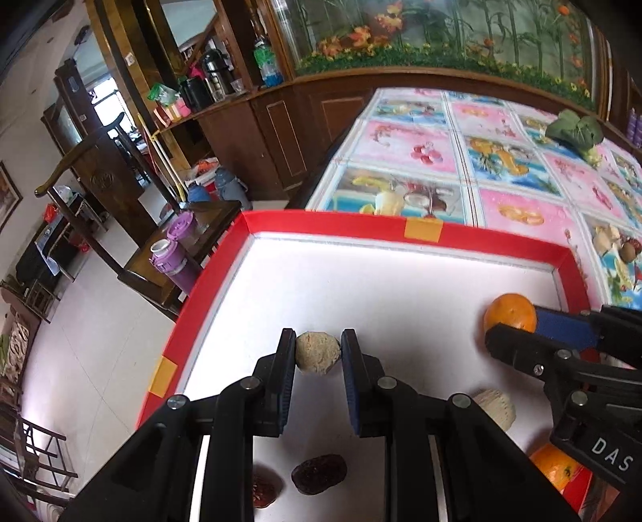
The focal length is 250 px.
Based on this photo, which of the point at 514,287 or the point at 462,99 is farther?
the point at 462,99

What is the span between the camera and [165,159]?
1.49 metres

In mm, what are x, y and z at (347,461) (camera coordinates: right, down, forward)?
(14, 95, 96)

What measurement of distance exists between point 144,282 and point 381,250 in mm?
780

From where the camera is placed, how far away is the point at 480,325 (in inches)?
4.90

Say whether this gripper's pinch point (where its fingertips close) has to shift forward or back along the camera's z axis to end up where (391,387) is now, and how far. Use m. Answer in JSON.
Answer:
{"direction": "back", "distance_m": 0.055}

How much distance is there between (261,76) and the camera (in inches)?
40.69

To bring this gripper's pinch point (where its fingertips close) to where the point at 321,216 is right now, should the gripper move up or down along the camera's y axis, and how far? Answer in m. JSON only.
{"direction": "up", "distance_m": 0.073}

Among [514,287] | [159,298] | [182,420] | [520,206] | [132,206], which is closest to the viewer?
[182,420]

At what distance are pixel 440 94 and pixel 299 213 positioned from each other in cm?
47.2

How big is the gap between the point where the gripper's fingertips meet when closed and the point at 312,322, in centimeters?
1.9

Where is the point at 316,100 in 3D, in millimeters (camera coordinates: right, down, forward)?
(-12, -903, 1086)

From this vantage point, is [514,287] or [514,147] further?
[514,147]

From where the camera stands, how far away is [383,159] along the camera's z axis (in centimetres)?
25.6

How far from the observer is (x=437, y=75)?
0.76 metres

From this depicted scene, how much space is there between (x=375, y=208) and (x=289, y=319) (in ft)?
0.40

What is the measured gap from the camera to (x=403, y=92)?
412mm

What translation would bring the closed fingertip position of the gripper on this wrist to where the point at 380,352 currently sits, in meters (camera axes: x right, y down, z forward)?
(0.035, 0.010, -0.001)

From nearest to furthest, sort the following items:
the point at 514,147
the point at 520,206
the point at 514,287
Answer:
the point at 514,287 < the point at 520,206 < the point at 514,147

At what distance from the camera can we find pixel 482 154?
0.797 ft

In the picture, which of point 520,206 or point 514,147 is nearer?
point 520,206

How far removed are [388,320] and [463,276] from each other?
62 millimetres

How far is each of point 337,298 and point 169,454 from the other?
128 millimetres

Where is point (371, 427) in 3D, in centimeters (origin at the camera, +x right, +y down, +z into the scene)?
(1.7, 4.9, 6.6)

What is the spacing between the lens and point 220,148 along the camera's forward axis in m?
1.34

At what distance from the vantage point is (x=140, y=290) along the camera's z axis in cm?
64.3

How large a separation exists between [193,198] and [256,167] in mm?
448
